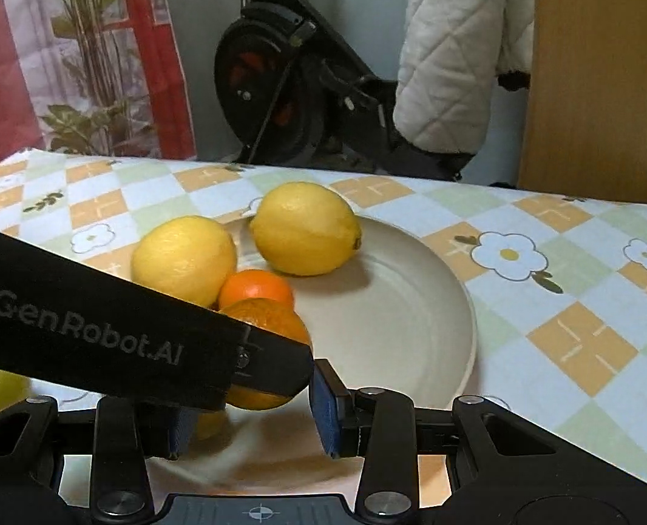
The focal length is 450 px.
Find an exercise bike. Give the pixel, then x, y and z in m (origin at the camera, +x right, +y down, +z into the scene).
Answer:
(277, 84), at (-0.117, -0.487, 1.168)

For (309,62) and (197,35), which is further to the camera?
(197,35)

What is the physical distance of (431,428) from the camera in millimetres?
90

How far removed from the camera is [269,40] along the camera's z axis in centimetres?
110.3

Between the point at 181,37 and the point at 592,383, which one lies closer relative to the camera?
the point at 592,383

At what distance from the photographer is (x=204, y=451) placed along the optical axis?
0.188m

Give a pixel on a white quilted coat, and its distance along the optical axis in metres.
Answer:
(459, 23), 0.575 metres

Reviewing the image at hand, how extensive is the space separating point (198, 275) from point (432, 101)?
56.2 cm

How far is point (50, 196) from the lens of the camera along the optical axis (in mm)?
416

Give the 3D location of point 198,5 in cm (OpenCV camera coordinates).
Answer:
(-38.8, -85.8, 128.7)

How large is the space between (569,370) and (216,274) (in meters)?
0.202

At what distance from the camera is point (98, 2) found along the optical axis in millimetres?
804

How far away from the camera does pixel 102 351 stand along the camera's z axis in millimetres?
67

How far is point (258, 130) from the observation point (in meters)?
1.329

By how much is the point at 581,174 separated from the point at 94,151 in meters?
0.995

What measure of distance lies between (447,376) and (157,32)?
1.062 meters

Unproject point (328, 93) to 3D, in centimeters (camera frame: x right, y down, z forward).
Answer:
(2.2, -44.3, 113.2)

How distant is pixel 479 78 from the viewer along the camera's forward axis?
2.046 feet

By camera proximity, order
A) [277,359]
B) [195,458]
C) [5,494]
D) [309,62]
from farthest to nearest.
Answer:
[309,62]
[195,458]
[277,359]
[5,494]

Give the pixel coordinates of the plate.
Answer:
(398, 314)

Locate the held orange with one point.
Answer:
(270, 327)
